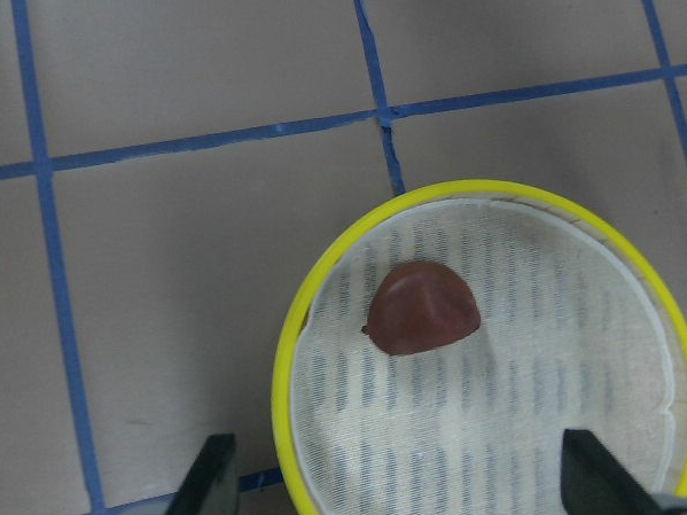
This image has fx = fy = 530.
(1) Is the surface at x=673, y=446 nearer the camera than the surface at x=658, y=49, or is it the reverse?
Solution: surface at x=673, y=446
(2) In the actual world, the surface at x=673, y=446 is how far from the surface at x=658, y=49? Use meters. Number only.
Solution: 0.32
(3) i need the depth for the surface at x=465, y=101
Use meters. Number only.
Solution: 0.41
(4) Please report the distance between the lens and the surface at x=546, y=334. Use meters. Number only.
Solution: 0.30
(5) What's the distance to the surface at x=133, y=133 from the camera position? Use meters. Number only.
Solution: 0.38
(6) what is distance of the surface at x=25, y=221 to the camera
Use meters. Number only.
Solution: 0.37
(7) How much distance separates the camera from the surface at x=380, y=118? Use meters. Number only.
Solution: 0.40
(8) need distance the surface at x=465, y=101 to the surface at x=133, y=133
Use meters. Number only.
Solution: 0.25
